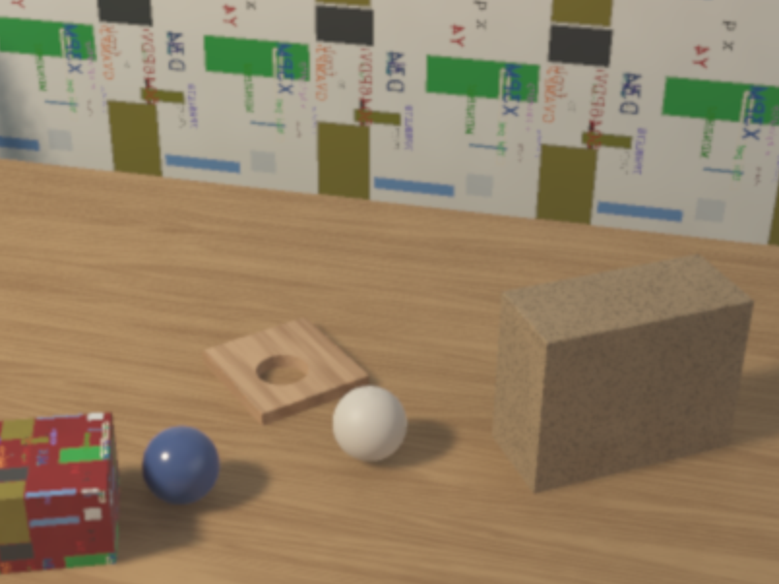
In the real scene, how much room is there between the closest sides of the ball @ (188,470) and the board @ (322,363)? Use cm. 5
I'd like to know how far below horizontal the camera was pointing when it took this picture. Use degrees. 31
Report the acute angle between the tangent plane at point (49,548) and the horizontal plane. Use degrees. 90
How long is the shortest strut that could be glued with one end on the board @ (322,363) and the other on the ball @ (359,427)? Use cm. 4
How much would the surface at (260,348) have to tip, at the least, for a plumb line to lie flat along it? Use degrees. 89
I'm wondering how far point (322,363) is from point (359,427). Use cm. 10
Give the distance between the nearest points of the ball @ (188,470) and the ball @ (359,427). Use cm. 7
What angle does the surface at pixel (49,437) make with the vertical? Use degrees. 90
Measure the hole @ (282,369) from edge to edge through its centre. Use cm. 3
